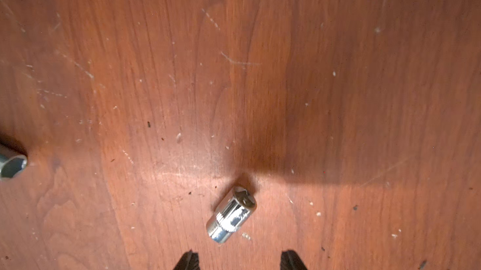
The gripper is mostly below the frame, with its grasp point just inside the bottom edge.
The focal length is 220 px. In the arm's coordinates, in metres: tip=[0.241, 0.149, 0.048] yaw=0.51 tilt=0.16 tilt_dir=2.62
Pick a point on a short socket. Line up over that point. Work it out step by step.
Short socket: at (237, 206)
Going straight down, the gripper lands at: (251, 209)
Offset right in the image ≈ -0.006 m
Offset up in the image ≈ 0.011 m
Image right, in the arm's axes = (cos(yaw), sin(yaw)) = (cos(0.51), sin(0.51)) = (0.873, 0.488)
Image up, in the arm's axes = (-sin(yaw), cos(yaw)) = (-0.488, 0.873)
Move = offset right × image right + offset up × image up = -0.006 × (0.873, 0.488) + 0.011 × (-0.488, 0.873) = (-0.011, 0.007) m
New position = tip + move = (0.241, 0.149) + (-0.011, 0.007) = (0.230, 0.156) m
Length of the move = √((-0.011)² + 0.007²) = 0.013 m
Lined up already (within 0.02 m)? 0.013 < 0.02, so yes
